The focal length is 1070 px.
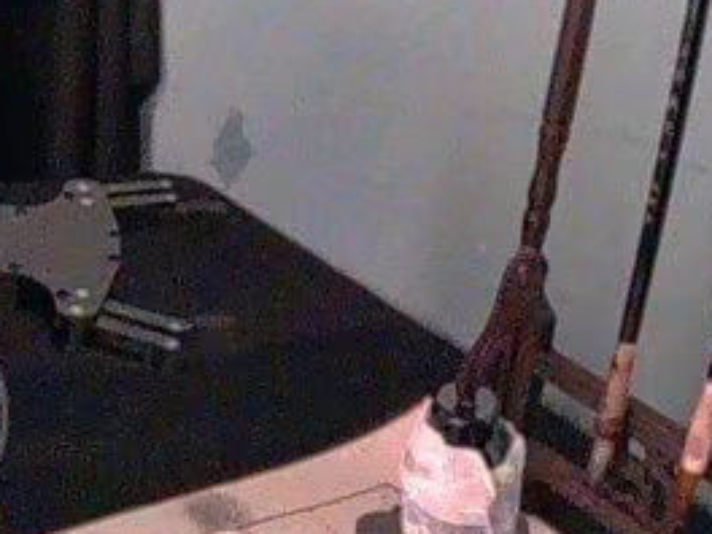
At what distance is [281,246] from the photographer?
882 mm

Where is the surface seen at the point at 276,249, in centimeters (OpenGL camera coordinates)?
(-6.4, 1.5, -87.4)

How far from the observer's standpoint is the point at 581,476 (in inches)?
18.36

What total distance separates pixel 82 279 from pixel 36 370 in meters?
0.207

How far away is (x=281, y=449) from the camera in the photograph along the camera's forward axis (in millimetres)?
592

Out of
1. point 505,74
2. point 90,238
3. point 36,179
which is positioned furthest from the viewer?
point 36,179

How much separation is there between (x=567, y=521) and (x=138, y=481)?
21.9 centimetres

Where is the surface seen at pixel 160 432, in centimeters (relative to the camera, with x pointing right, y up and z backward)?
(-10.7, -9.1, -59.6)

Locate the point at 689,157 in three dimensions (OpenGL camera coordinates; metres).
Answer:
(0.178, 0.059, -0.559)

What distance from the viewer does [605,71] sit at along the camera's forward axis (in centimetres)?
59.6

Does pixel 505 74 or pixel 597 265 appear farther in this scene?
pixel 505 74

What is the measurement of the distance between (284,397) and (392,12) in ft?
0.943

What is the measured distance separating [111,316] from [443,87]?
0.333m

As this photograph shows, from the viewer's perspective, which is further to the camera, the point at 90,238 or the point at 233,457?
the point at 233,457

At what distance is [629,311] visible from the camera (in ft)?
1.396

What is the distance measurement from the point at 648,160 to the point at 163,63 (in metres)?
0.615

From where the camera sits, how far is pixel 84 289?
46.3 centimetres

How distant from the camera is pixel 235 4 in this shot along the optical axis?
3.041 ft

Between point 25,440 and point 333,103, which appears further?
point 333,103

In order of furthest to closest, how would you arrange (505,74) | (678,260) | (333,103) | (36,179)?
(36,179) → (333,103) → (505,74) → (678,260)

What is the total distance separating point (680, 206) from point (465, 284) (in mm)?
192

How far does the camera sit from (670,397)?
59.6 cm

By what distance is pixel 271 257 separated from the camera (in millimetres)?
855
